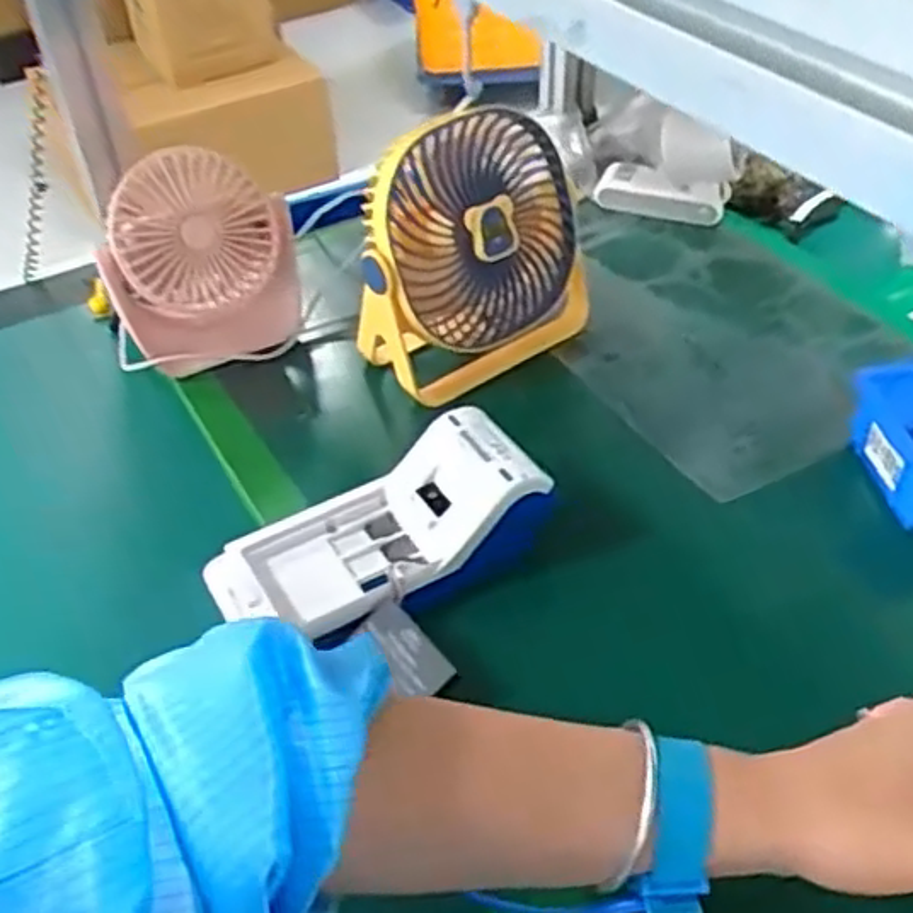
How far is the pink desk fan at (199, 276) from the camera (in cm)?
65.3
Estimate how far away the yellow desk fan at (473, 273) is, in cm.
64.4
